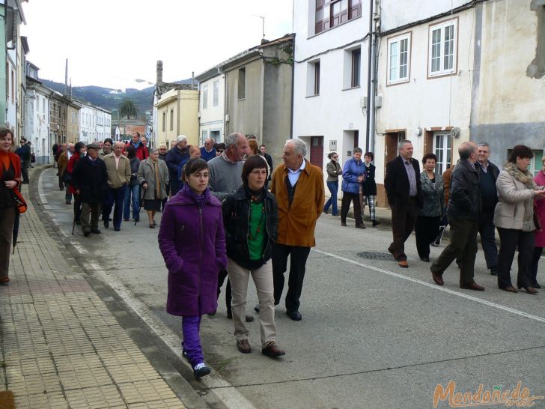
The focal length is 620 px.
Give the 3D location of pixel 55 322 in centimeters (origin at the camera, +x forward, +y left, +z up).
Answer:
(589, 204, -111)

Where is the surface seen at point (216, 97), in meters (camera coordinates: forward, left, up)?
(34.75, 3.10, 5.93)

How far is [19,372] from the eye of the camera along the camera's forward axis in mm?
4512

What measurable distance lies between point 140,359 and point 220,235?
1148 millimetres

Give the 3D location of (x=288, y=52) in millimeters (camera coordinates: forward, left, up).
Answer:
(26547, -684, 6441)

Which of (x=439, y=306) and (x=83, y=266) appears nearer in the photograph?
(x=439, y=306)

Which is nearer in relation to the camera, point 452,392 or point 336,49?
point 452,392

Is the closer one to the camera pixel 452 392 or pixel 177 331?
pixel 452 392

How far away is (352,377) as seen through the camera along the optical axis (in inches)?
188

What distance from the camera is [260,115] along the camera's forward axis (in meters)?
27.3

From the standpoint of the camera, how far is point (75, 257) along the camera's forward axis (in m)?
10.0

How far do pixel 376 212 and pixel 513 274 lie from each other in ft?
28.6

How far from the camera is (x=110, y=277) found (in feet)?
27.9

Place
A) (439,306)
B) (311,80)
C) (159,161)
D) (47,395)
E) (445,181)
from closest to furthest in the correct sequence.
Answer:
(47,395) < (439,306) < (445,181) < (159,161) < (311,80)

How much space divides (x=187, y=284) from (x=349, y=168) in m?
10.9

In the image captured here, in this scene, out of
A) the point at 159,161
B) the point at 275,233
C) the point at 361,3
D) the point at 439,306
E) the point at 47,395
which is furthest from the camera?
the point at 361,3

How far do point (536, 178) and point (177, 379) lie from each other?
225 inches

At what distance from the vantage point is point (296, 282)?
6359mm

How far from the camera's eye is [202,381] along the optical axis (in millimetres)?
4691

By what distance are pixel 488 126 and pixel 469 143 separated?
7.80 meters

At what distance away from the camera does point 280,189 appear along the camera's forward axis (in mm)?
6301

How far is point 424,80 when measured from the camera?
17844mm

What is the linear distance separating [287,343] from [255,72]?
23.5 m
